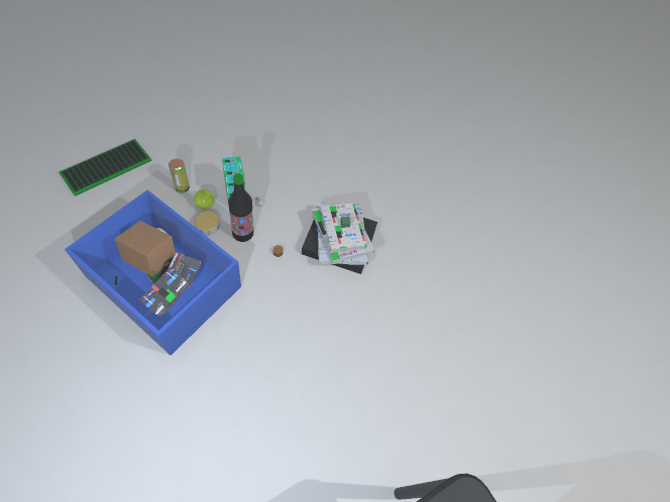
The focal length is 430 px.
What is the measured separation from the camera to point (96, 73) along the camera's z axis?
1828mm

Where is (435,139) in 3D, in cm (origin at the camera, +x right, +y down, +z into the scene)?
(43.4, -48.7, 188.2)

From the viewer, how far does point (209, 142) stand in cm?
170.5

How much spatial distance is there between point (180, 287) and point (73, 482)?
1.791 ft

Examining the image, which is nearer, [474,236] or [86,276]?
[86,276]

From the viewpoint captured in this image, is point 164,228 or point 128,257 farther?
point 164,228

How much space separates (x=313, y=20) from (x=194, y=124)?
970 mm

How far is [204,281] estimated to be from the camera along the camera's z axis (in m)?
1.389

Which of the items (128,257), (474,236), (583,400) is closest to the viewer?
(128,257)

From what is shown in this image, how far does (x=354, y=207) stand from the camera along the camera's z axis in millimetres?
1495

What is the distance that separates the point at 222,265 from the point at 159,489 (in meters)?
0.623

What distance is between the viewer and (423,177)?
1.756 meters

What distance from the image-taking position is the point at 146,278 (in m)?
1.366

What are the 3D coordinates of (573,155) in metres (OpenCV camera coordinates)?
(1.046, -0.422, 1.940)

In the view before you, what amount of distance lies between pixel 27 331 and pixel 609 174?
226.6 centimetres

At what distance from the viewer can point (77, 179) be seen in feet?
4.947

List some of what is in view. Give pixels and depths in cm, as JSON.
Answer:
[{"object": "can", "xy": [207, 222], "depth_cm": 147.0}, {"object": "box", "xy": [165, 291], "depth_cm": 114.4}]

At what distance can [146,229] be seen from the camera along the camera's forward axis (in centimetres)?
126.9
